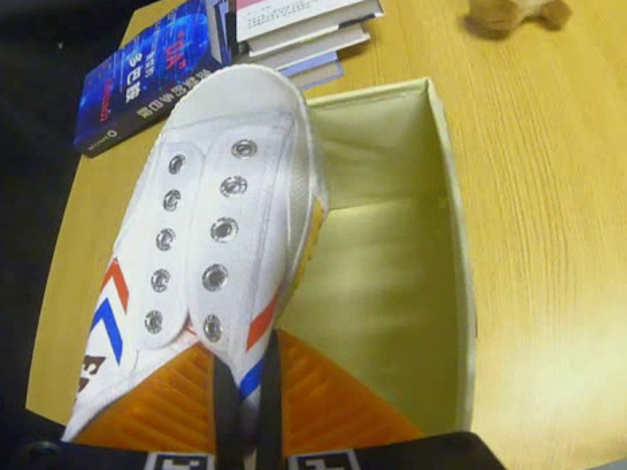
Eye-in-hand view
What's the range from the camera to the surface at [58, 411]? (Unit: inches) Approximately 17.0in.
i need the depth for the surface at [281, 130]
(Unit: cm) Estimated at 15.5cm.
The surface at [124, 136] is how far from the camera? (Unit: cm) Estimated at 56.5cm.
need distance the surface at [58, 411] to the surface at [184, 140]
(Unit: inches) Straight line: 18.6in.
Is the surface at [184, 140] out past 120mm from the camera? Yes.
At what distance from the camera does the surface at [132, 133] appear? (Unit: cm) Approximately 57.5cm.
